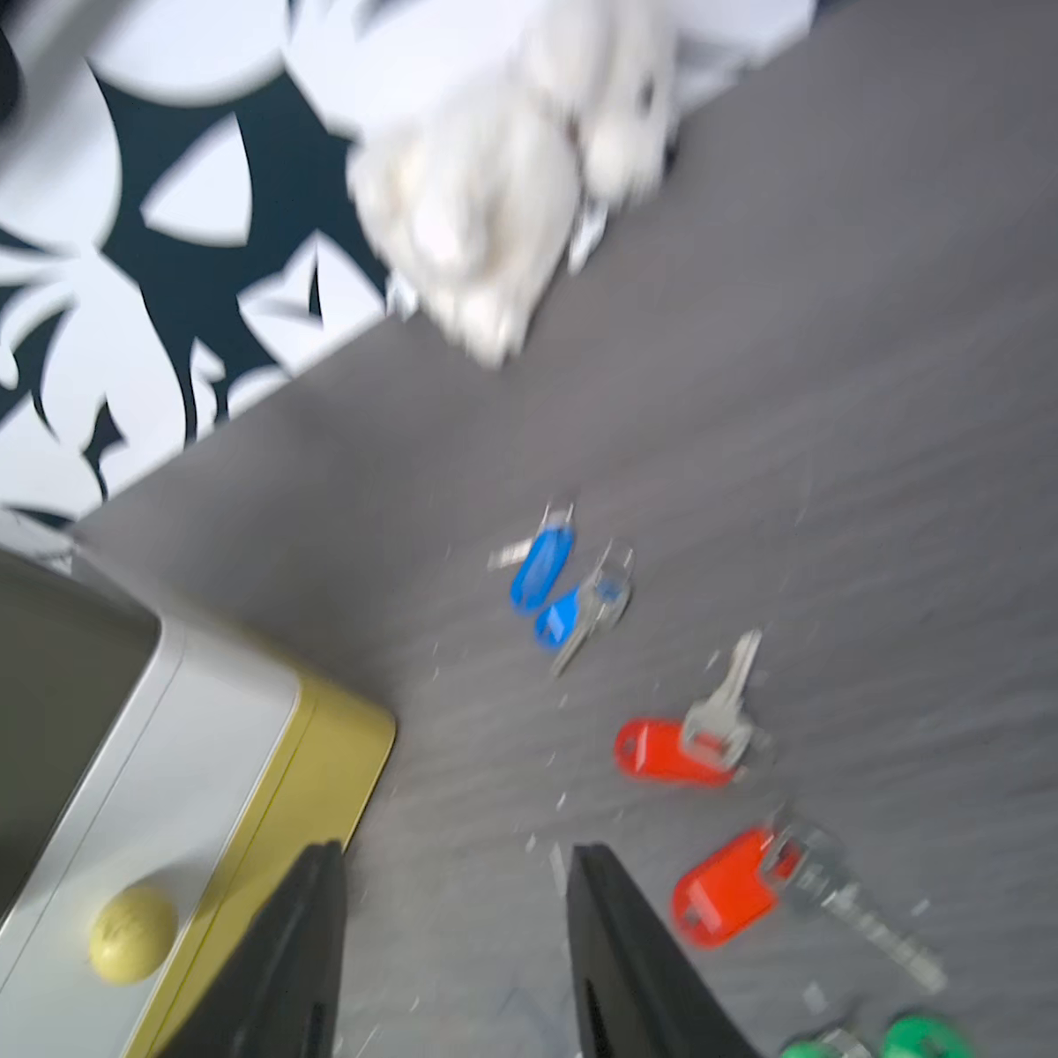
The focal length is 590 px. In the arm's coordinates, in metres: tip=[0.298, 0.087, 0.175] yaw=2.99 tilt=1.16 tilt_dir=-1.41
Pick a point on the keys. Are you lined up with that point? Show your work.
Keys: pixel (726, 697)
Going straight down, the gripper lands at: (742, 922)
Offset right in the picture: about 0.011 m, ignoring height (the point only appears left of the landing spot because of the viewpoint)
Offset up in the picture: about 0.071 m
Picture right, in the arm's axes = (cos(yaw), sin(yaw)) = (cos(2.99), sin(2.99)) = (-0.989, 0.151)
Picture up, in the arm's axes = (-sin(yaw), cos(yaw)) = (-0.151, -0.989)
Move = offset right * picture right + offset up * picture up = 0.011 * (-0.989, 0.151) + 0.071 * (-0.151, -0.989) = (-0.022, -0.069) m
Target = tip + move = (0.298, 0.087) + (-0.022, -0.069) = (0.276, 0.018) m
Distance to move = sqrt((-0.022)^2 + (-0.069)^2) = 0.072 m
Lined up (within 0.02 m)? 0.072 >= 0.02, so no
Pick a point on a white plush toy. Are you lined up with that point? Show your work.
White plush toy: pixel (502, 175)
Going straight down, the gripper lands at: (742, 922)
Offset right in the picture: about -0.030 m
Offset up in the picture: about 0.349 m
Picture right, in the arm's axes = (cos(yaw), sin(yaw)) = (cos(2.99), sin(2.99)) = (-0.989, 0.151)
Picture up, in the arm's axes = (-sin(yaw), cos(yaw)) = (-0.151, -0.989)
Move = offset right * picture right + offset up * picture up = -0.030 * (-0.989, 0.151) + 0.349 * (-0.151, -0.989) = (-0.023, -0.350) m
Target = tip + move = (0.298, 0.087) + (-0.023, -0.350) = (0.275, -0.263) m
Distance to move = sqrt((-0.023)^2 + (-0.350)^2) = 0.351 m
Lined up (within 0.02 m)? 0.351 >= 0.02, so no
